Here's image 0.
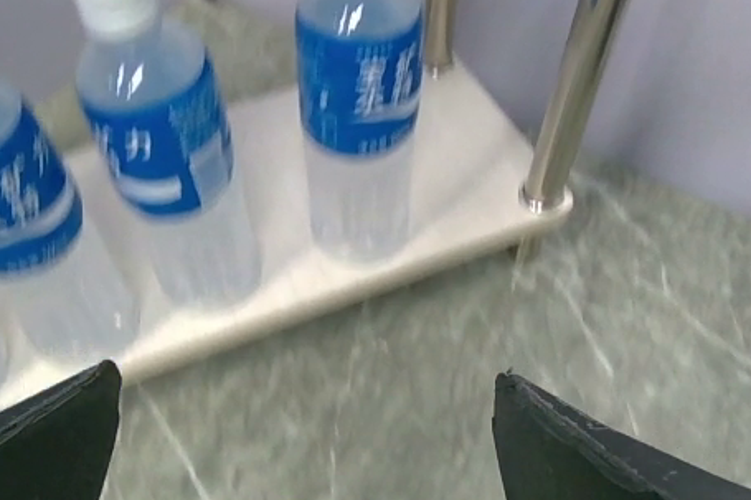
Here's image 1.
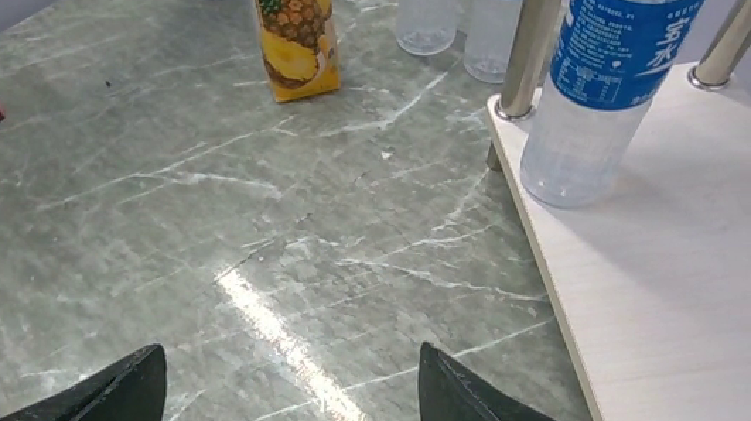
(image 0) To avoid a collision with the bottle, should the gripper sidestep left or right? Right.
